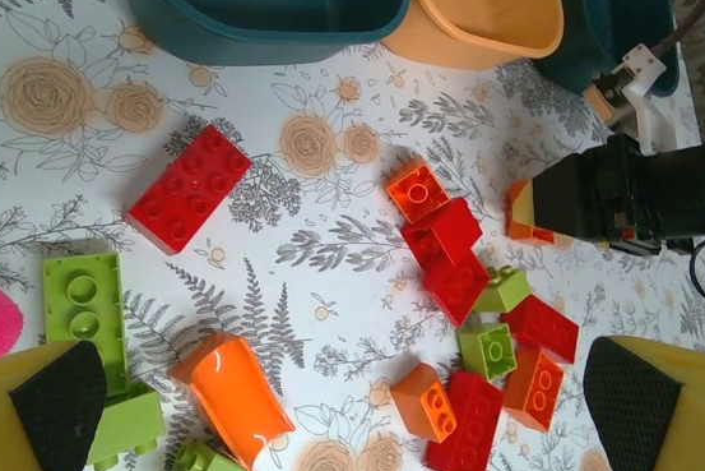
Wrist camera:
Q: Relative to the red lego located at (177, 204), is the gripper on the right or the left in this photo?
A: right
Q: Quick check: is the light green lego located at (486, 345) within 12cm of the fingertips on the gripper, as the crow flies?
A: nope
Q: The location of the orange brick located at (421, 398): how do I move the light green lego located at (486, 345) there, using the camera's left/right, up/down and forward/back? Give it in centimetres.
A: left by 5.4cm, down by 1.5cm and back by 5.0cm
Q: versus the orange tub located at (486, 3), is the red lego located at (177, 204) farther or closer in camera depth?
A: closer
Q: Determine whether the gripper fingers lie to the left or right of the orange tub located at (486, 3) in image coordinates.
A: left
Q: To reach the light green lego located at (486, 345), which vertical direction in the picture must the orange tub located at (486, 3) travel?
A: down
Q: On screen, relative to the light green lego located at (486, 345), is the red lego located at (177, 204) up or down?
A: up
